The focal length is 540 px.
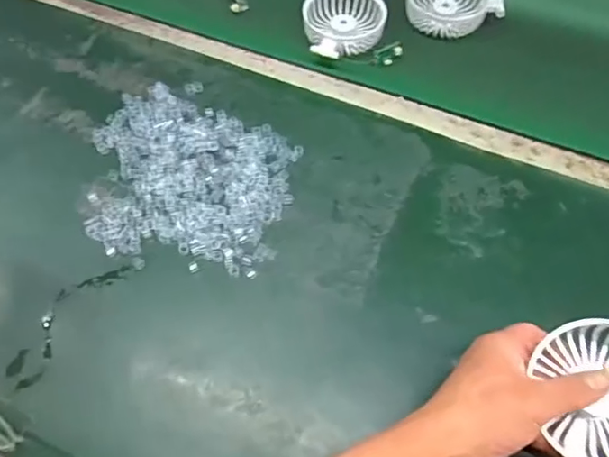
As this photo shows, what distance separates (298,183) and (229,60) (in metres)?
0.17

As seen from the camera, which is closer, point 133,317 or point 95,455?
point 95,455

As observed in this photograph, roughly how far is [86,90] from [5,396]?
12.16 inches

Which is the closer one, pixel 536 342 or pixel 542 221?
pixel 536 342

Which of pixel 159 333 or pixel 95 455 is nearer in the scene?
pixel 95 455

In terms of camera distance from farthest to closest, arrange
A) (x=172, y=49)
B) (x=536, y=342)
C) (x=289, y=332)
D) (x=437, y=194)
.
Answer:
(x=172, y=49) > (x=437, y=194) > (x=289, y=332) > (x=536, y=342)

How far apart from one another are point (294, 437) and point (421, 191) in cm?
23.9

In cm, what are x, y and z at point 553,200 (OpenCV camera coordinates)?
(21.9, -2.5, 48.9)

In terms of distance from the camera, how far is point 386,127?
53.2 centimetres

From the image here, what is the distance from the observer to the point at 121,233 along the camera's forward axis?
469mm

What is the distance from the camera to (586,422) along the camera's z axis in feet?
1.21

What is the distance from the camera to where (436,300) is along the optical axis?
450mm

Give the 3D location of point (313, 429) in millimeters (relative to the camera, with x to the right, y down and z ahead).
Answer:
(6, 146, 401)

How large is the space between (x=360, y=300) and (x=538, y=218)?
17.3cm

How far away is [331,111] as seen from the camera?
0.54 m

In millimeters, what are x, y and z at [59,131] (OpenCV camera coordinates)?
(-248, -98, 537)

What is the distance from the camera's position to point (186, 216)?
1.566 ft

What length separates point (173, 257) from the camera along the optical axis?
46.2 cm

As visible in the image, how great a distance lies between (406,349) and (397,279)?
0.06 metres

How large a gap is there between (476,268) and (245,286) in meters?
0.19

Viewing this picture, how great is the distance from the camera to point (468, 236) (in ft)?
1.57

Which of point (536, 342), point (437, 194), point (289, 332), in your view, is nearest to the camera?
point (536, 342)

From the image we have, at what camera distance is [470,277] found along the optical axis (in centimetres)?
46.0
